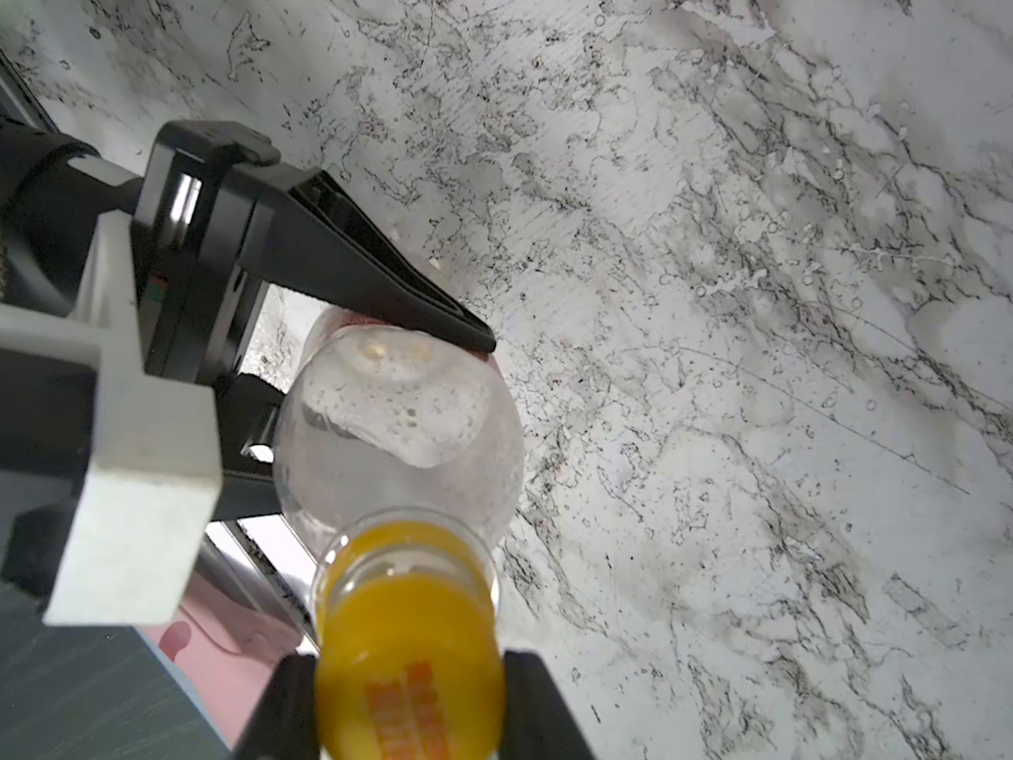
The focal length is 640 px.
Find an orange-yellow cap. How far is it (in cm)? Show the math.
Location: (412, 670)
Edge pixels: (319, 657), (500, 657)
Size in the image = 500 - 319 = 181 px
True size ≈ 2.5 cm
Distance from the camera = focal length · true size / size in the image = 640 · 2.5 / 181 = 8.8 cm
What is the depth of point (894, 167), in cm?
32.5
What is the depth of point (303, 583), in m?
0.362
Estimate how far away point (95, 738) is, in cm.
37.6
